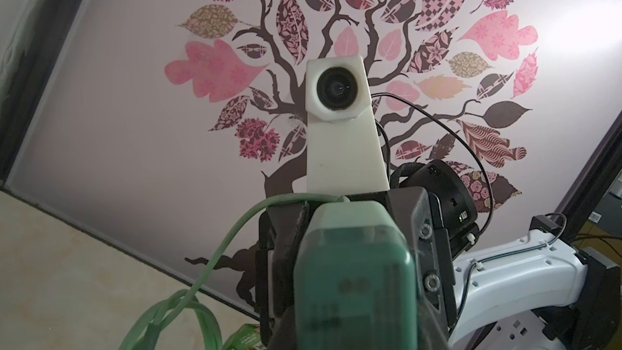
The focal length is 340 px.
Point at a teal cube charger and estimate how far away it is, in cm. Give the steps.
Location: (355, 274)
Endpoints: (295, 322), (416, 320)
Apparent span = √((416 − 295)² + (322 − 320)²) = 121 px
Real span ≈ 2.6 cm
Distance from the camera = focal length × real span ÷ apparent span = 340 × 2.6 ÷ 121 = 7.3 cm
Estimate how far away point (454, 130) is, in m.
0.670
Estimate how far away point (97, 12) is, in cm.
61.2
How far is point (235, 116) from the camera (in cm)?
64.8
